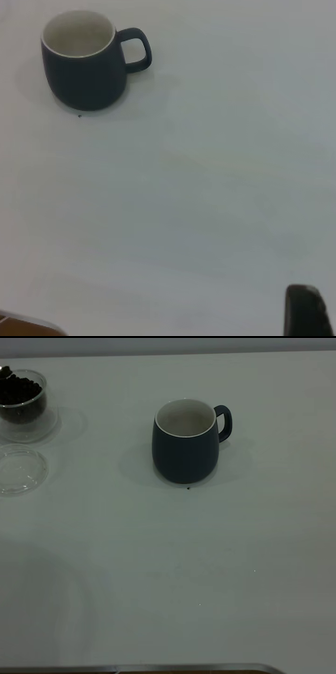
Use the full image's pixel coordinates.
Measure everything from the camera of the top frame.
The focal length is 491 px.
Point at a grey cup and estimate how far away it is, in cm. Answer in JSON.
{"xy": [86, 63], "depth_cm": 53.0}
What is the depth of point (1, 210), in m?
0.522
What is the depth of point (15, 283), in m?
0.483
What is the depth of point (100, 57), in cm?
53.3
